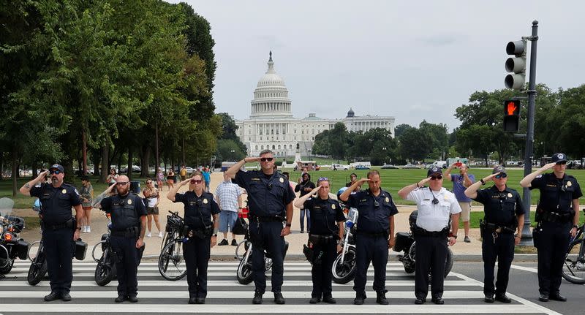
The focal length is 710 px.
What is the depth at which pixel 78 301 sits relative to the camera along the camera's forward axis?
991 centimetres

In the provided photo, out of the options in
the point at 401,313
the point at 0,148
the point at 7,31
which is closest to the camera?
the point at 401,313

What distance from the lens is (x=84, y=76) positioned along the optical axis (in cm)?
1922

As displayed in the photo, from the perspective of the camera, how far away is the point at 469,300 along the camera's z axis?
10.2 meters

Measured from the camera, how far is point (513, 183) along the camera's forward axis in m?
50.6

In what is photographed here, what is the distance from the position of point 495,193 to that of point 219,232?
415 inches

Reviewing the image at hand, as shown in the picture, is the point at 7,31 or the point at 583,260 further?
the point at 7,31

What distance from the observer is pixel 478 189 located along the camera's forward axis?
9922mm

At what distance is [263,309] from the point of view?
30.6 ft

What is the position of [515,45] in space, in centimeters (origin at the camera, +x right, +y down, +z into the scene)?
(452, -227, 1432)

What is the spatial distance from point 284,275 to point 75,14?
413 inches

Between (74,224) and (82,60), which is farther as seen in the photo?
(82,60)

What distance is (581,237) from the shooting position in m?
12.7

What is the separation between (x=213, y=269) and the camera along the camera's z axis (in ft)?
43.7

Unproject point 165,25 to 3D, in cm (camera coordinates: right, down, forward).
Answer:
(-582, -604, 3238)

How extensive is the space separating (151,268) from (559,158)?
7580 millimetres

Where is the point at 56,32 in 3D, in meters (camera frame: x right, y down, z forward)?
(-6.44, -3.42, 19.30)

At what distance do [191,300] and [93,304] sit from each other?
133cm

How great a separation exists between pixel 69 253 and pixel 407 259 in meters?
5.65

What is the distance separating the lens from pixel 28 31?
1961cm

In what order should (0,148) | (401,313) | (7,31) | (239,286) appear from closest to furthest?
(401,313) → (239,286) → (7,31) → (0,148)

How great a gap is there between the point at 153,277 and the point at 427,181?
5244 mm
